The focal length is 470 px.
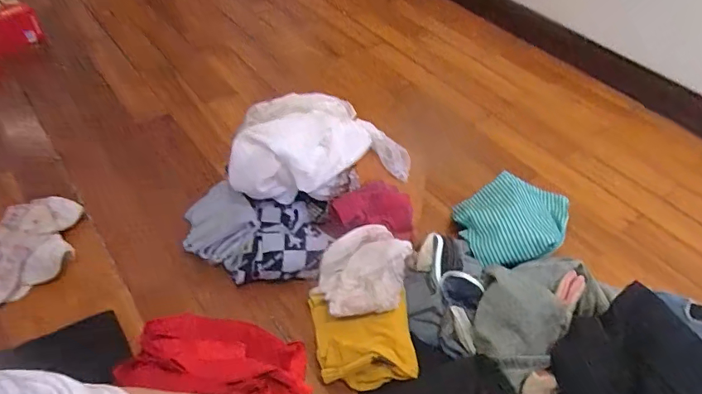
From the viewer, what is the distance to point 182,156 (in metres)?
1.142

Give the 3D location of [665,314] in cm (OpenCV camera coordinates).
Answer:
(43.3, 16.3, 64.3)

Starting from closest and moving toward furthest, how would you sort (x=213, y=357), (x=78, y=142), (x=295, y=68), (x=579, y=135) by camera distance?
(x=213, y=357), (x=78, y=142), (x=579, y=135), (x=295, y=68)

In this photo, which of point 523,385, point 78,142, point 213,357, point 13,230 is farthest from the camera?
point 78,142

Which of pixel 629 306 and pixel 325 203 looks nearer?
pixel 629 306

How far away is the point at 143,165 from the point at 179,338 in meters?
0.589

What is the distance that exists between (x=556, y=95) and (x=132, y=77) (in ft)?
4.006

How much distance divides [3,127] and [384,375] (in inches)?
41.85

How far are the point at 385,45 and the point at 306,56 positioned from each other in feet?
0.856

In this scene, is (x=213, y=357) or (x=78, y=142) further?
(x=78, y=142)

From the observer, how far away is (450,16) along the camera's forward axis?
4.973ft

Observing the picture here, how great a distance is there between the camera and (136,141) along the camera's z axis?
117.2cm

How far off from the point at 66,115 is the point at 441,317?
40.47 inches

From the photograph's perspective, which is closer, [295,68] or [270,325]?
[270,325]

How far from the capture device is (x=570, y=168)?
1.145 meters

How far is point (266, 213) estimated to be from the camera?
88.3cm

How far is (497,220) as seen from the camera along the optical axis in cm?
88.8

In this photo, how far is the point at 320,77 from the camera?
5.088ft

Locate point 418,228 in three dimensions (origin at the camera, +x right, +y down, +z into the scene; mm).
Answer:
(136, 63, 943)

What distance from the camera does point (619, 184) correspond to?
112.1 centimetres

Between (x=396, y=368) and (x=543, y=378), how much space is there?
0.205m

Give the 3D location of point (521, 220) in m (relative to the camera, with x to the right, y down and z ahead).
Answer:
(0.316, 0.044, 0.865)

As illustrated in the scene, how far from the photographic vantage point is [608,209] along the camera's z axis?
1.072 meters
